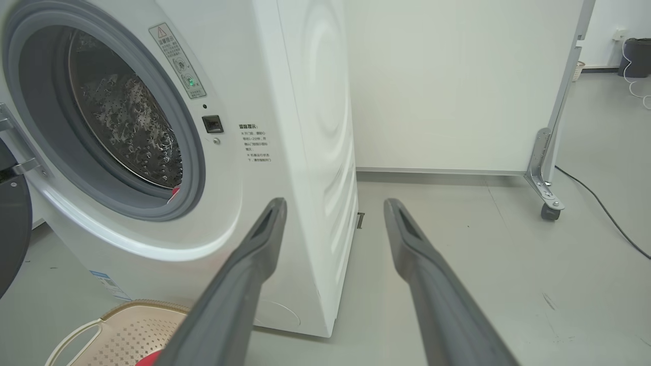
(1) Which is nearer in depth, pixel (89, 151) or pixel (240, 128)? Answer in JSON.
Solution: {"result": "pixel (240, 128)"}
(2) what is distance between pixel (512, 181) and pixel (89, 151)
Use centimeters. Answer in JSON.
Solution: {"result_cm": 129}
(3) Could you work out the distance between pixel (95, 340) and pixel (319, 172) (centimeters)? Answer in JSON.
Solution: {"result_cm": 54}
